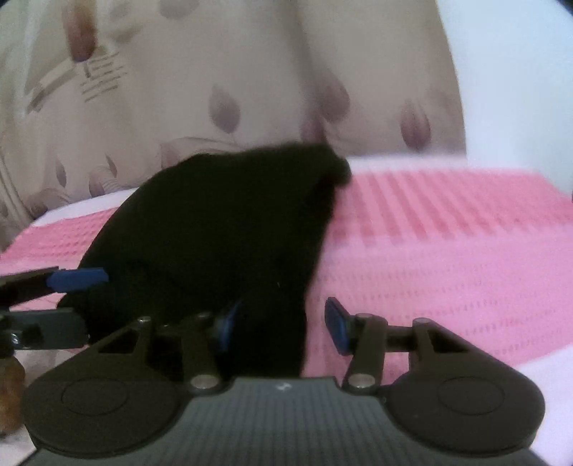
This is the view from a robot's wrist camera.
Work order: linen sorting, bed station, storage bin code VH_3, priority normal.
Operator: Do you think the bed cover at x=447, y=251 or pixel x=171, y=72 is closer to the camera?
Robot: bed cover at x=447, y=251
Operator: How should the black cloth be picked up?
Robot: Pinch a raised fold and lift it gently so it doesn't drag the sheet.
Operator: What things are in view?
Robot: A black cloth, a pink patterned sheet, a pale fabric with a leaf-like print, and parts of a gripper with blue tips.
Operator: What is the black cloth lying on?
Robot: a pink patterned sheet
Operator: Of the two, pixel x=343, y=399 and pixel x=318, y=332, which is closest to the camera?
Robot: pixel x=343, y=399
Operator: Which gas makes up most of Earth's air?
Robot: nitrogen
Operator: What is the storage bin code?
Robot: VH_3
